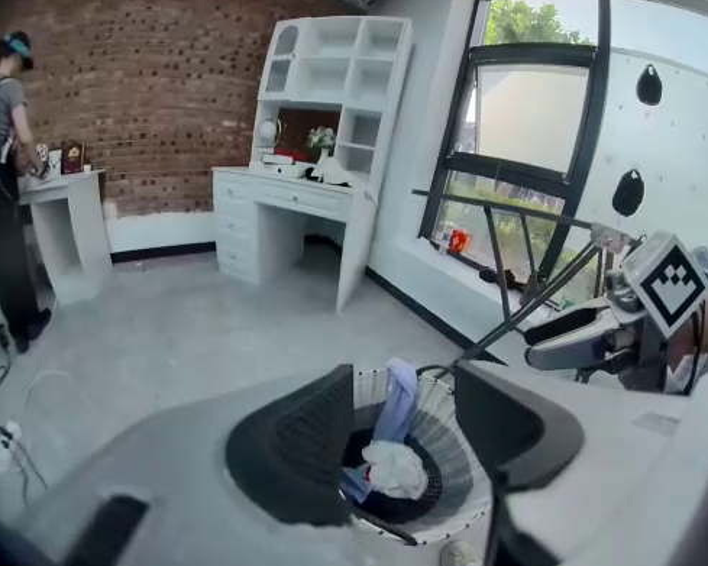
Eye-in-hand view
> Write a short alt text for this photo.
Gripper above a basket of cloth items
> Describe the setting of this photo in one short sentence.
It is an indoor room with a grey floor, a brick wall and a large window.
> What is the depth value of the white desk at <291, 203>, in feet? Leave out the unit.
3.8
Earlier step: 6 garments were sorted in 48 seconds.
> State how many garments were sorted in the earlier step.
6 garments
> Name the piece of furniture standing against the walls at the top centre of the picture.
White desk with shelves
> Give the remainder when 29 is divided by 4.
1
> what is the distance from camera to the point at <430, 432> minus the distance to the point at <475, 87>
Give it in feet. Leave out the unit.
-1.4
